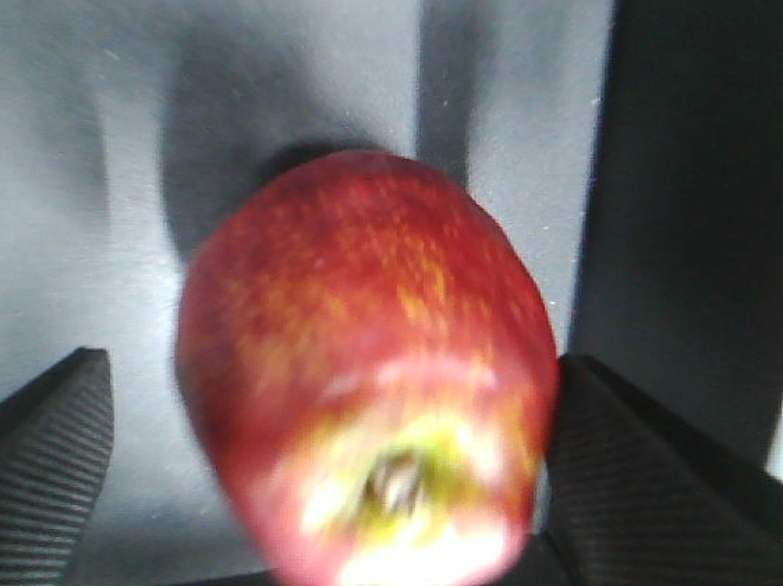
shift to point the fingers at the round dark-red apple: 0.3 centimetres to the right, 2.0 centimetres up
